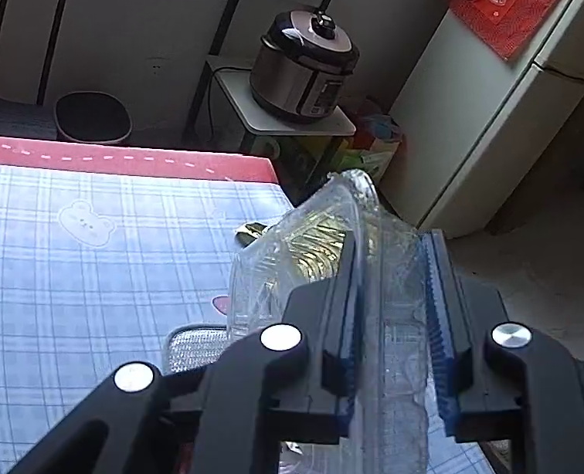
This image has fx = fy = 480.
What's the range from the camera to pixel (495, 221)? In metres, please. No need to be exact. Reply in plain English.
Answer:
Looking through the camera, pixel (495, 221) is about 2.1 metres away.
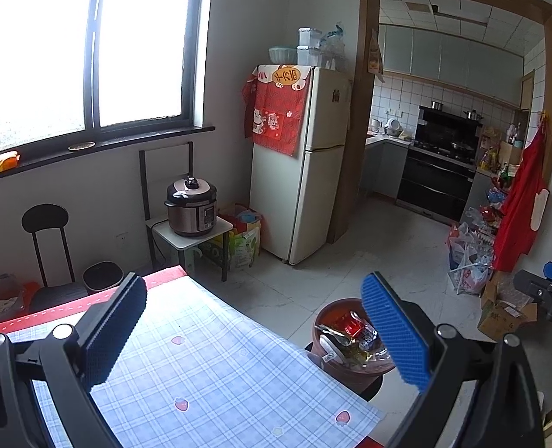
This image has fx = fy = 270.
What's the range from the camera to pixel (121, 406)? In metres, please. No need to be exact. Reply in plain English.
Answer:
Looking through the camera, pixel (121, 406) is about 0.4 metres away.
